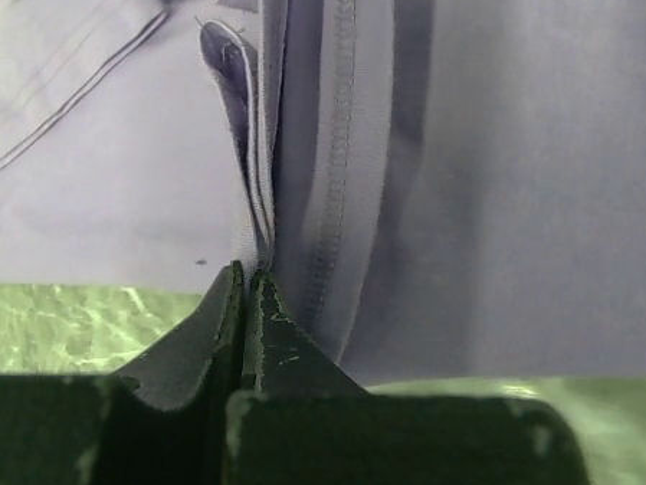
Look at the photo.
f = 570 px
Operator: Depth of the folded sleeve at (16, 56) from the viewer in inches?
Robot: I'd say 10.0 inches.
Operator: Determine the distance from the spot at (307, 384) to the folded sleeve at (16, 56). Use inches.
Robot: Approximately 9.9 inches.
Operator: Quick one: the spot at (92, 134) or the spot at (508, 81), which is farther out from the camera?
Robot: The spot at (92, 134).
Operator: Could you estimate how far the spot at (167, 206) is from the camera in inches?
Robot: Around 9.7 inches.
